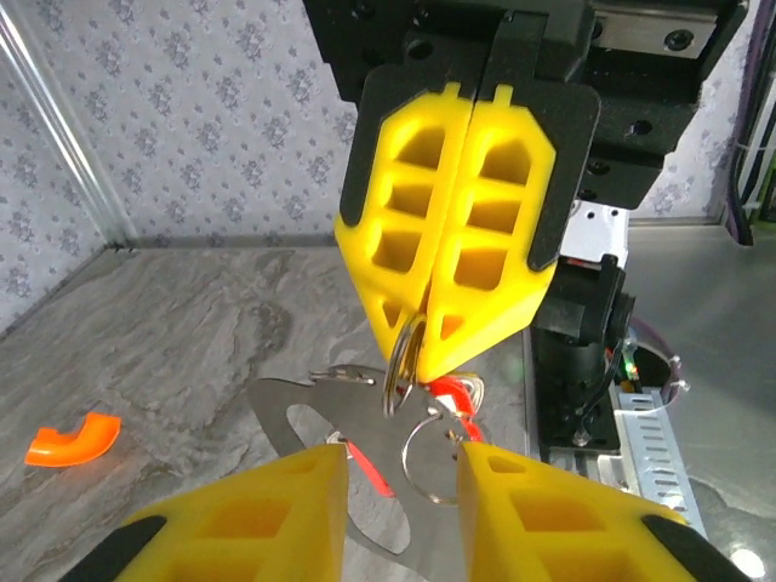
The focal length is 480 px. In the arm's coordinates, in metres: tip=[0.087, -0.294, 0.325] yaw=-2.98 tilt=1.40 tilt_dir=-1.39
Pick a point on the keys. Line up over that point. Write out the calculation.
Keys: at (457, 391)
Where the gripper would land: below the picture
Error right in the picture ≈ 0.014 m
Error up in the picture ≈ 0.029 m
Picture right, in the arm's axes = (cos(yaw), sin(yaw)) = (cos(-2.98), sin(-2.98)) = (-0.987, -0.161)
Picture up, in the arm's axes = (-sin(yaw), cos(yaw)) = (0.161, -0.987)
Move = error right × picture right + error up × picture up = 0.014 × (-0.987, -0.161) + 0.029 × (0.161, -0.987) = (-0.009, -0.031) m
Target = tip + move = (0.087, -0.294) + (-0.009, -0.031) = (0.078, -0.325) m
Length of the move = √((-0.009)² + (-0.031)²) = 0.032 m
Already lined up (within 0.02 m)? 0.032 ≥ 0.02, so no
